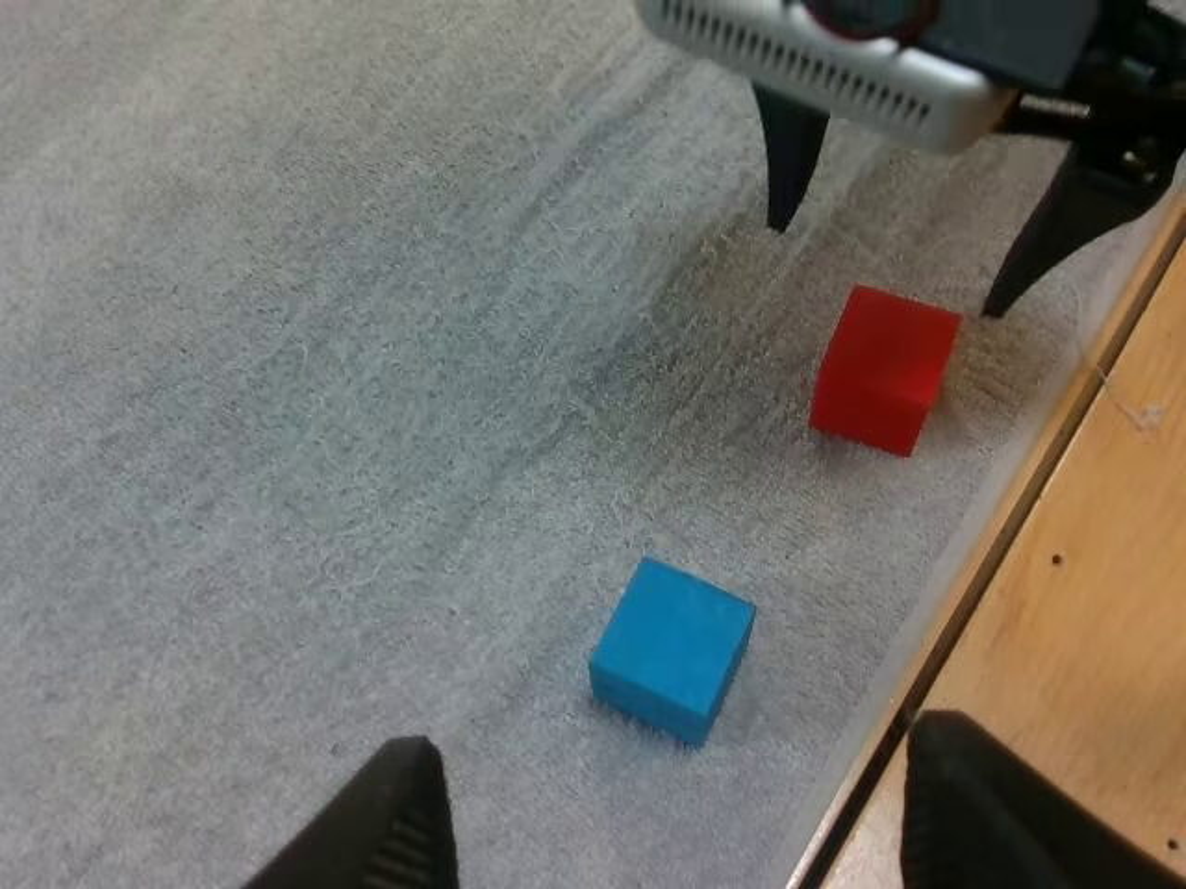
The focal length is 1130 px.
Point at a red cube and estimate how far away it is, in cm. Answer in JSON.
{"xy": [892, 343], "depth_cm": 39.1}
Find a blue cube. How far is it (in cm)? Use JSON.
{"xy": [669, 652], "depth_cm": 34.4}
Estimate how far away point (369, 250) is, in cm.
46.9
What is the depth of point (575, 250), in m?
0.47
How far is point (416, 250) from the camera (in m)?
0.47
